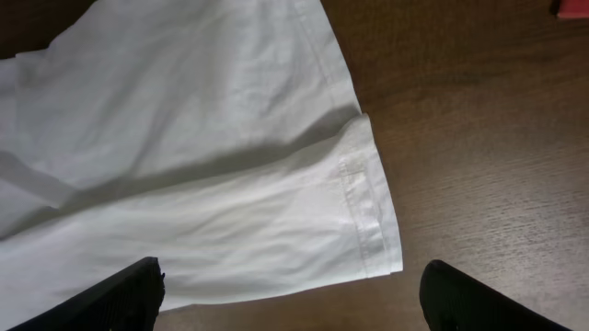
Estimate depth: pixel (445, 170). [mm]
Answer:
Approx. 244 mm.
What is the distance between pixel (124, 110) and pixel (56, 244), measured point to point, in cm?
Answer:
Approx. 16.6 cm.
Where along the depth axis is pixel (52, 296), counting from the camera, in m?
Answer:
Approx. 0.322 m.
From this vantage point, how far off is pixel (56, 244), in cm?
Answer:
Approx. 30.8 cm.
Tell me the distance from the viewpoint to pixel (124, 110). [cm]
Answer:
Approx. 27.1 cm.
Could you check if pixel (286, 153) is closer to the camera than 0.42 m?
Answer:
Yes.
